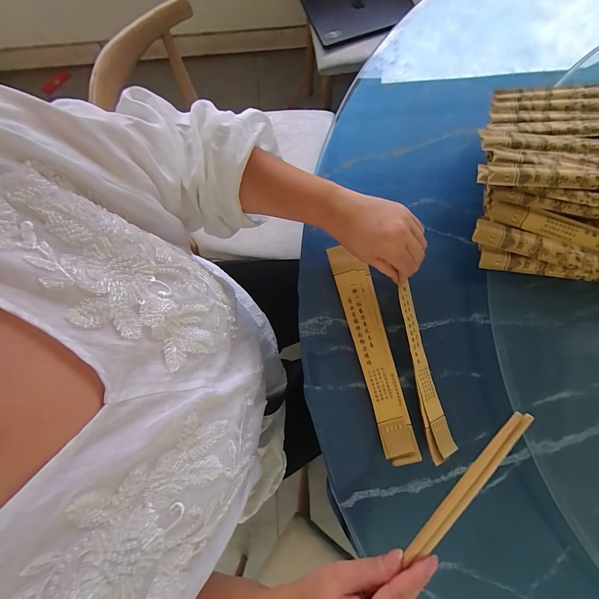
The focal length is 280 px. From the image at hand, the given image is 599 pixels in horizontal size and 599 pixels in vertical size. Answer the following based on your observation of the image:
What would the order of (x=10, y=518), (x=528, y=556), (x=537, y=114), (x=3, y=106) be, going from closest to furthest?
(x=10, y=518), (x=3, y=106), (x=528, y=556), (x=537, y=114)

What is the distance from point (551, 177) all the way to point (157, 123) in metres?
0.433

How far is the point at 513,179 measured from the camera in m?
0.325

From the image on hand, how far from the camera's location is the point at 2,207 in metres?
0.171

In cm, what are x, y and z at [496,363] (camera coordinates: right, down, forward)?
(25.0, 8.1, 36.0)

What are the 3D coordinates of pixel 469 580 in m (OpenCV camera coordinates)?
(0.189, 0.314, 0.316)

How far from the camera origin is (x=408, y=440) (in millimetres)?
330

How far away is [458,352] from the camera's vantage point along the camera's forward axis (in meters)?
0.365

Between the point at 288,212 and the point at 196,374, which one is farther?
the point at 288,212

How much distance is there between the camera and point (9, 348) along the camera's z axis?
15.0 centimetres

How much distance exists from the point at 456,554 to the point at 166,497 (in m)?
0.333

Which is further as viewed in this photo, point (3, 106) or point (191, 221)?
point (191, 221)

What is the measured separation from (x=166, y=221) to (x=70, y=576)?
0.273m

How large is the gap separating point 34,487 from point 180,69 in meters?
0.837

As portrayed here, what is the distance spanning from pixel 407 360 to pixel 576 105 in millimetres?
412

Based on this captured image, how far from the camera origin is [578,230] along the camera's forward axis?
0.331 m

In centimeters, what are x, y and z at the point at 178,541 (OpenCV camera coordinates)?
(-9.1, 18.2, 21.4)

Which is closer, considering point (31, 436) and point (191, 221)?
point (31, 436)

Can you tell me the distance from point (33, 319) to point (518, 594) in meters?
0.525

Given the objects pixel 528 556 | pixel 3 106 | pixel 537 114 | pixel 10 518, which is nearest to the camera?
pixel 10 518

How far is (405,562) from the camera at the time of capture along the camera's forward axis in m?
0.234

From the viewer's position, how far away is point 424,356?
0.356 m

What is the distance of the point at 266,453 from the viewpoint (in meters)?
0.483
